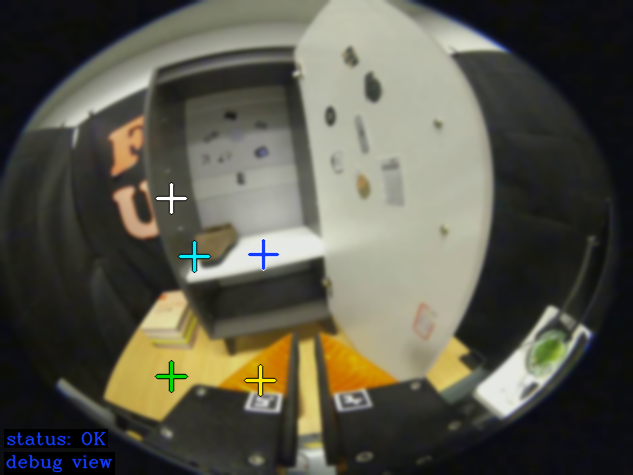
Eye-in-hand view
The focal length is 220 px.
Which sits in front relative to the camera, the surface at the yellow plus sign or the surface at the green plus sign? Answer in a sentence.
Of the two, the surface at the yellow plus sign and the surface at the green plus sign, the one nearest the camera is the surface at the yellow plus sign.
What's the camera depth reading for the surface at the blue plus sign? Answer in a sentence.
The camera is separated from the surface at the blue plus sign by 0.506 metres.
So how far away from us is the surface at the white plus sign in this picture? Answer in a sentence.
The surface at the white plus sign has a depth from the camera of 0.412 metres.
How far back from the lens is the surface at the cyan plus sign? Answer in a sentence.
The z-distance from the camera to the surface at the cyan plus sign is 0.497 metres.
